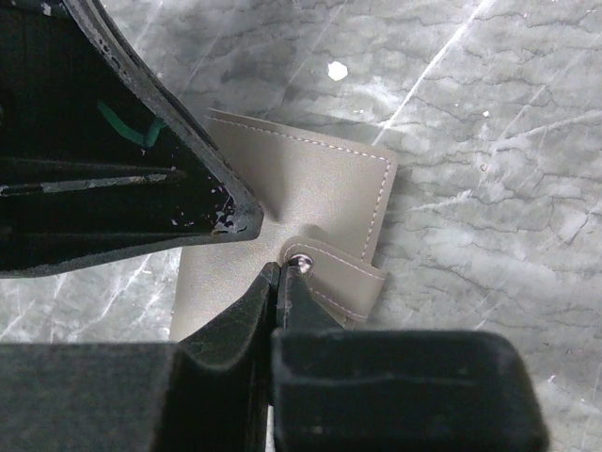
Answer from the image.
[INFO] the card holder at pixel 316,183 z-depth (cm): 14.7
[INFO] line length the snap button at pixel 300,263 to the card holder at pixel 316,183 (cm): 3.0
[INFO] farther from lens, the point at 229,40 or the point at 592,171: point at 229,40
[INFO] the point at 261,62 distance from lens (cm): 15.9
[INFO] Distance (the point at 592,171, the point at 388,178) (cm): 6.8
